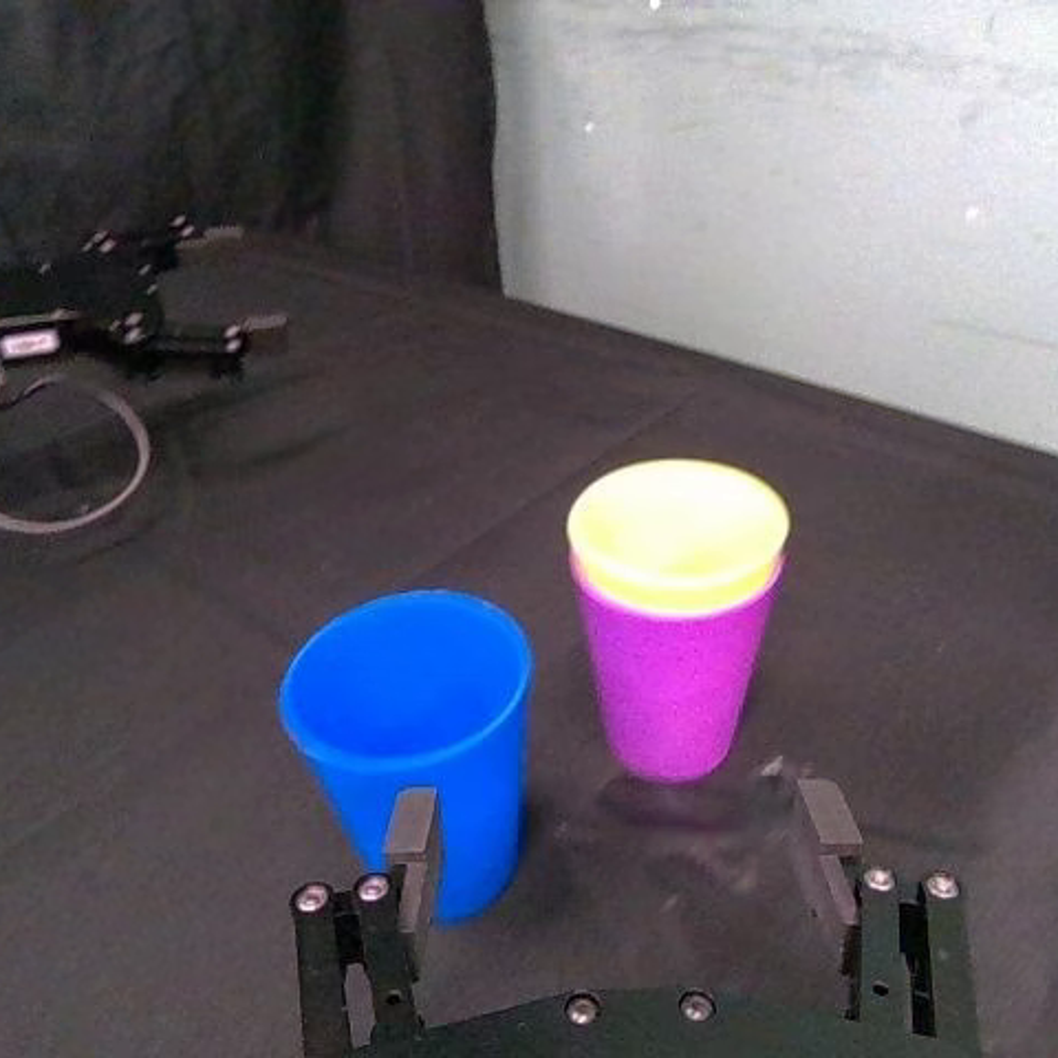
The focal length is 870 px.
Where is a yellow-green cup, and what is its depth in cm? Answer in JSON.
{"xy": [668, 534], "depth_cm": 25.6}
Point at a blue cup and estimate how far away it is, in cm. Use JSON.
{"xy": [404, 695], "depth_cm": 26.5}
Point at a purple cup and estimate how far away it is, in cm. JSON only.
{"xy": [673, 673], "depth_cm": 25.2}
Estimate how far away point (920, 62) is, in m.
0.645
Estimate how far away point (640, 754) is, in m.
0.286
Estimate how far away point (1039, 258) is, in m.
0.648
